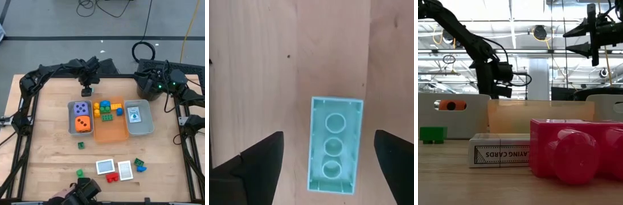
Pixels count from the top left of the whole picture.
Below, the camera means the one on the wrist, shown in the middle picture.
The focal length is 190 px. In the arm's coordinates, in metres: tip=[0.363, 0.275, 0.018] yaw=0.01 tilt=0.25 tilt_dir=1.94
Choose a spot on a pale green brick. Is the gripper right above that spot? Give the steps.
Pale green brick: pixel (335, 144)
Spot straight below the gripper: (328, 133)
Offset right in the picture ≈ 0.005 m
Offset up in the picture ≈ -0.008 m
Picture right, in the arm's axes = (cos(yaw), sin(yaw)) = (cos(0.01), sin(0.01)) = (1.000, 0.010)
Picture up, in the arm's axes = (-sin(yaw), cos(yaw)) = (-0.010, 1.000)
Move = offset right · picture right + offset up · picture up = 0.005 · (1.000, 0.010) + (-0.008) · (-0.010, 1.000) = (0.005, -0.008) m
Target = tip + move = (0.363, 0.275) + (0.005, -0.008) = (0.368, 0.267) m
Length of the move = √(0.005² + (-0.008)²) = 0.009 m
Lined up (within 0.02 m)? 0.009 < 0.02, so yes
